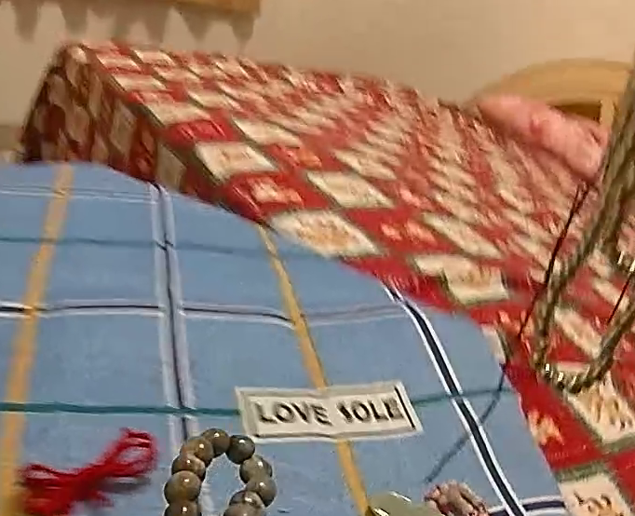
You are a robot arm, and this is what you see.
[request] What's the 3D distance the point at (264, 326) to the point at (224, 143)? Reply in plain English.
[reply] They're about 0.43 metres apart.
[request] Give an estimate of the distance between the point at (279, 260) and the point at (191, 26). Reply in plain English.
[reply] It comes to 2.16 metres.
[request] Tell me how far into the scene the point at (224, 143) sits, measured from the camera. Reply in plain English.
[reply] Around 0.71 metres.
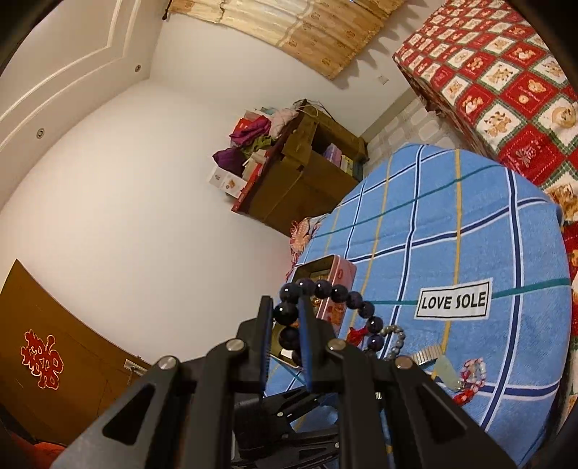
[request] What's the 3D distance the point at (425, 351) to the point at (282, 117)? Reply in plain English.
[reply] They're about 1.70 metres apart.
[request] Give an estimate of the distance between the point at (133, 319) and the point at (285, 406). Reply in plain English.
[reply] It comes to 1.19 metres.
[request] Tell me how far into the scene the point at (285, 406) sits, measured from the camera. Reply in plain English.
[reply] Around 0.21 metres.
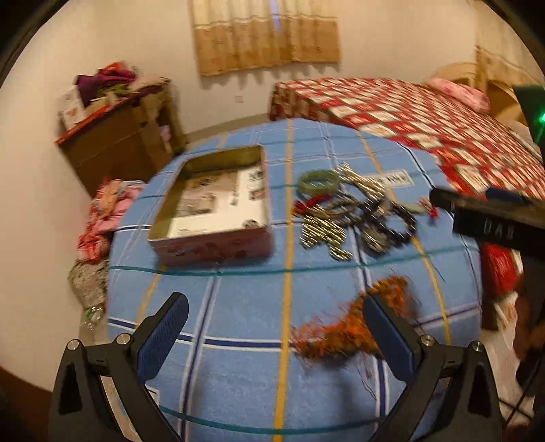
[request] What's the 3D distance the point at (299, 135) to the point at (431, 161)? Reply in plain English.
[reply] They're about 0.29 metres apart.
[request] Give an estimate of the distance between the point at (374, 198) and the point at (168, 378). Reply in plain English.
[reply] It comes to 0.33 metres.
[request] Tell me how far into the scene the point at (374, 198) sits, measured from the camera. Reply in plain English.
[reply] Around 0.28 metres.
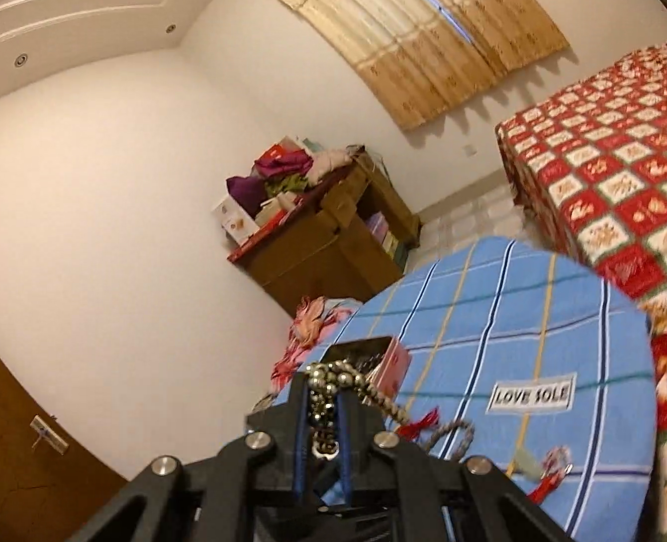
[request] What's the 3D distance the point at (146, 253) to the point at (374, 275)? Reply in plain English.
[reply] They're about 1.12 metres apart.
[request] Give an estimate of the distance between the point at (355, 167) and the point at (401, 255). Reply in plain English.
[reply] It comes to 0.67 metres.
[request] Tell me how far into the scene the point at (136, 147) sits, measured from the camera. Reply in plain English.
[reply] Around 1.39 metres.
